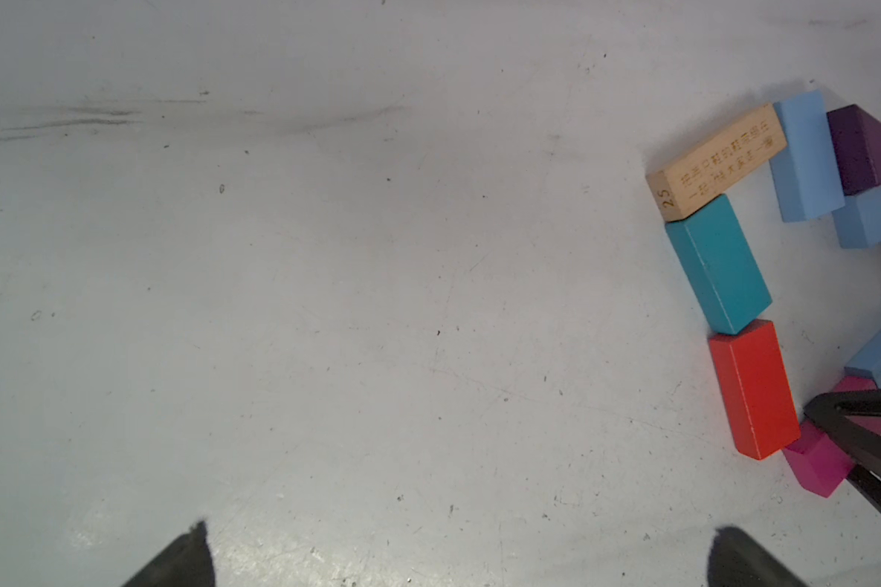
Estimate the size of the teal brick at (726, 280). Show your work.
Physical size ≈ 5.9 cm
Edge pixels: (695, 212), (747, 324)
Size in pixels = √((747 − 695)² + (324 − 212)²) = 123 px
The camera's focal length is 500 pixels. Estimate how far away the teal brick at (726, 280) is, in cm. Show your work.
Distance = focal length × physical size / size in pixels = 500 × 5.9 / 123 = 24.0 cm
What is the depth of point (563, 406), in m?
0.235
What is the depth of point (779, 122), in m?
0.254
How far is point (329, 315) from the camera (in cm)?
20.4
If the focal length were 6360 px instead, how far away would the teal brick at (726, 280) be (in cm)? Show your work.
Distance = focal length × physical size / size in pixels = 6360 × 5.9 / 123 = 305.1 cm
